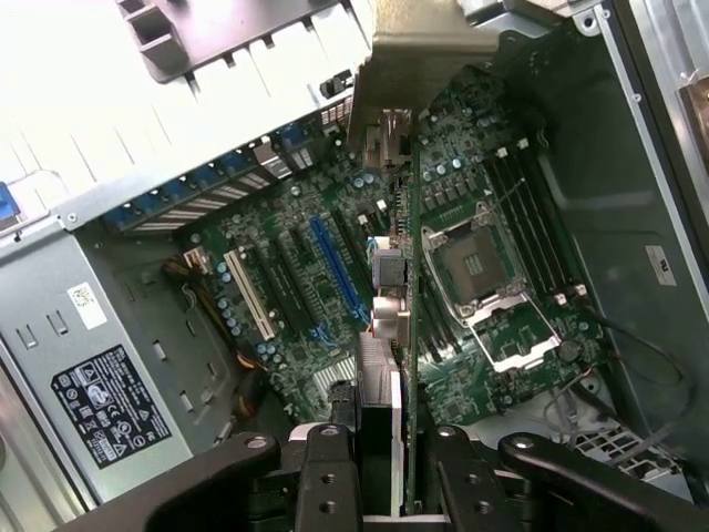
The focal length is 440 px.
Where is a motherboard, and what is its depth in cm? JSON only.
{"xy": [284, 255], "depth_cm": 39.7}
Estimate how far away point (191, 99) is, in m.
0.402
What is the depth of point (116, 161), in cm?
40.5
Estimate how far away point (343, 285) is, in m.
0.396
